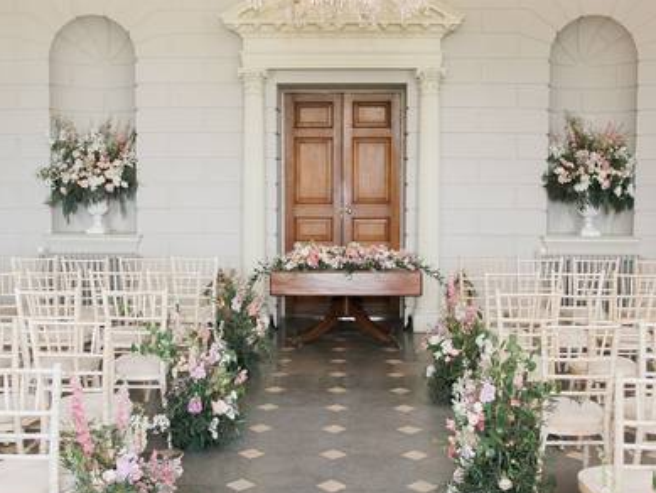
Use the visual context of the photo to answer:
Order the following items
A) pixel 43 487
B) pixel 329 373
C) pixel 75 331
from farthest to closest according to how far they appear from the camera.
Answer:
pixel 329 373 > pixel 75 331 > pixel 43 487

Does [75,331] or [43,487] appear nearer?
[43,487]

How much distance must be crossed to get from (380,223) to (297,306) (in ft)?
4.37

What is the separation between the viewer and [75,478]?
319 cm

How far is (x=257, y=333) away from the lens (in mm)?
6623

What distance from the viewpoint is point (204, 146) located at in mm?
9008

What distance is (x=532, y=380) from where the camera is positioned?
159 inches

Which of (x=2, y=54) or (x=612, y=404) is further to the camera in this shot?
(x=2, y=54)

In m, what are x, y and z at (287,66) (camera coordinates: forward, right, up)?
(8.80, -0.41, 1.86)

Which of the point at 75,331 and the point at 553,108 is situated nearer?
the point at 75,331

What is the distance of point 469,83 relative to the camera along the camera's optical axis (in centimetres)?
877

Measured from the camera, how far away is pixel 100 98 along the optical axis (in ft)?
31.5

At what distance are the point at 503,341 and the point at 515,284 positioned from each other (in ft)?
8.94

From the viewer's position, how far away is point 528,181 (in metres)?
8.82

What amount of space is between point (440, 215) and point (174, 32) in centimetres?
338

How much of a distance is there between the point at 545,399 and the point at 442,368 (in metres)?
2.03

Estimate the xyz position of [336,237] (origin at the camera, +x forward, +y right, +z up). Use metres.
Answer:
(9.60, 0.10, 0.11)

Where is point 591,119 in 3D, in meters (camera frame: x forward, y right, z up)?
(9.25, 2.89, 1.40)

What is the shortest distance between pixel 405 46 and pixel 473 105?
0.93 meters

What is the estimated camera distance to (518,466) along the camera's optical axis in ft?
12.9

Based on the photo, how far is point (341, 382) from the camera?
6.72m

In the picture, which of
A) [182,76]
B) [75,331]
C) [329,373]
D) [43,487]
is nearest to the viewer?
[43,487]

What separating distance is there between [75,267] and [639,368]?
273 inches
